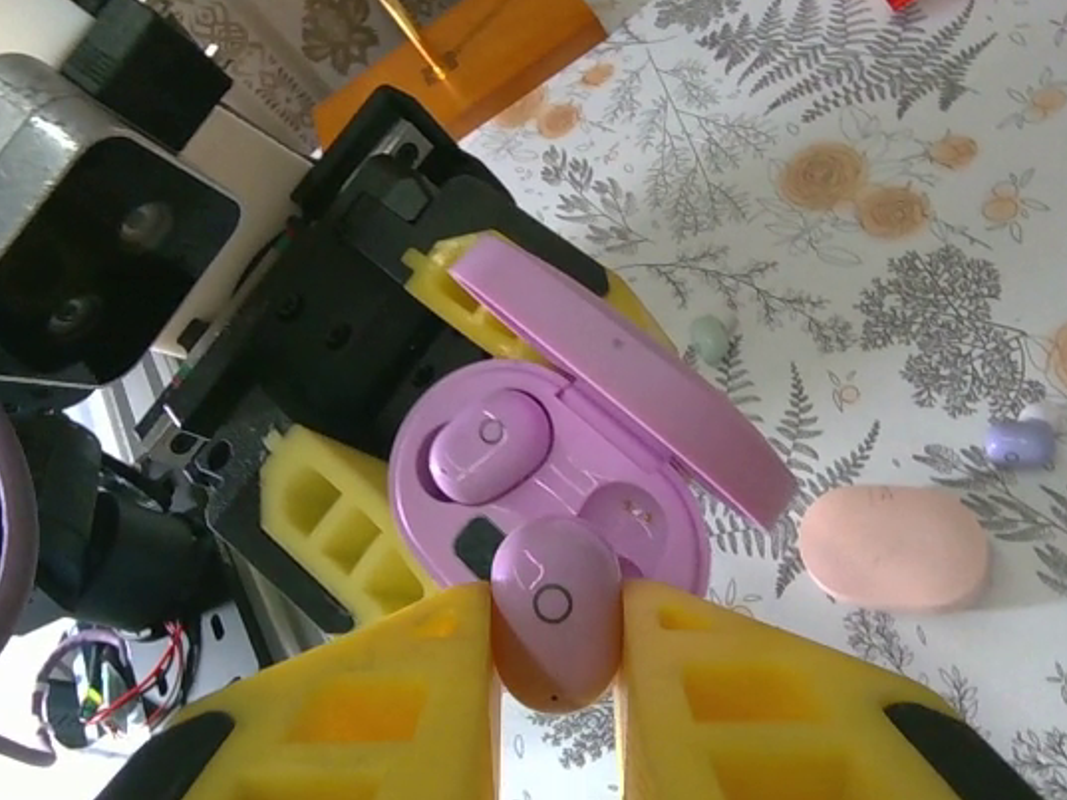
Operator: Determine whether the closed peach-pink case is narrower than 70 mm. (yes/no)
Robot: Yes.
Operator: What is the depth value of the mint bud? I need it in mm.
Robot: Around 346 mm.
